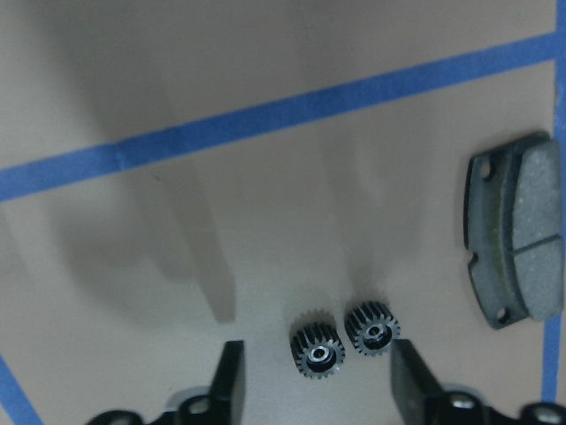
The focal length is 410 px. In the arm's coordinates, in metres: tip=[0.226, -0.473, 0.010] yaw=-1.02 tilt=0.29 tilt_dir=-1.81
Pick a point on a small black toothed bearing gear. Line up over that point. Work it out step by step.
Small black toothed bearing gear: at (372, 327)
Spot straight below the gripper: (309, 342)
Error right in the image ≈ 0.029 m
Error up in the image ≈ 0.002 m
Image right, in the arm's axes = (cos(yaw), sin(yaw)) = (cos(-1.02), sin(-1.02)) = (0.523, -0.852)
Image up, in the arm's axes = (-sin(yaw), cos(yaw)) = (0.852, 0.523)
Move = error right × image right + error up × image up = 0.029 × (0.523, -0.852) + 0.002 × (0.852, 0.523) = (0.017, -0.024) m
New position = tip + move = (0.226, -0.473) + (0.017, -0.024) = (0.243, -0.497) m
Length of the move = √(0.017² + (-0.024)²) = 0.029 m
Lined up before moving (within 0.02 m)? 0.029 ≥ 0.02, so no
